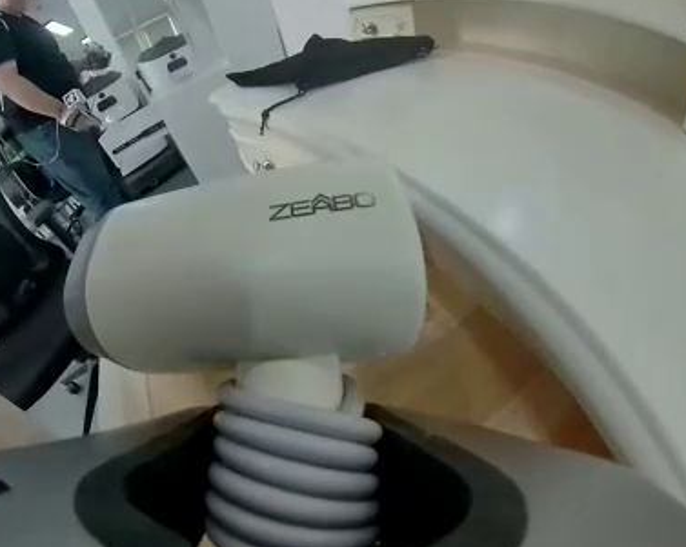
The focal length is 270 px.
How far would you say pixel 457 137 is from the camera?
0.17 meters

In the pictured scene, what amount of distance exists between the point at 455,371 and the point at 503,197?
13.7 cm

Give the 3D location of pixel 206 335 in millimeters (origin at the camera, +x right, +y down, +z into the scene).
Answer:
(-38, 18, 70)

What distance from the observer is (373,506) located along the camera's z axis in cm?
6.8

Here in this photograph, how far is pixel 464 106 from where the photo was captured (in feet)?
0.66

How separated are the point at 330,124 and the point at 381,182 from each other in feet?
0.56

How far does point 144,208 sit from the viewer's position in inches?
2.83

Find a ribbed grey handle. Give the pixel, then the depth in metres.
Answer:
(292, 491), 0.062 metres

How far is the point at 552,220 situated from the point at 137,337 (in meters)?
0.17

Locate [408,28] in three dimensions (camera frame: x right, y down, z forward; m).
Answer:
(0.118, -0.388, 0.354)

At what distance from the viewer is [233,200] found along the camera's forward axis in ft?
0.23

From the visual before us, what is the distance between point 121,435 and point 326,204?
0.09 m

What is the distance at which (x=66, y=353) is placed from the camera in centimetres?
55.6

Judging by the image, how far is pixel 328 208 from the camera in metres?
0.07

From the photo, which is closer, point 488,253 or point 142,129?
point 488,253

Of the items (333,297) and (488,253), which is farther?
(488,253)

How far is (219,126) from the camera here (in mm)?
1025

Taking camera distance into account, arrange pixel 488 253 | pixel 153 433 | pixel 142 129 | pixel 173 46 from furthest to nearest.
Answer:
pixel 173 46
pixel 142 129
pixel 488 253
pixel 153 433
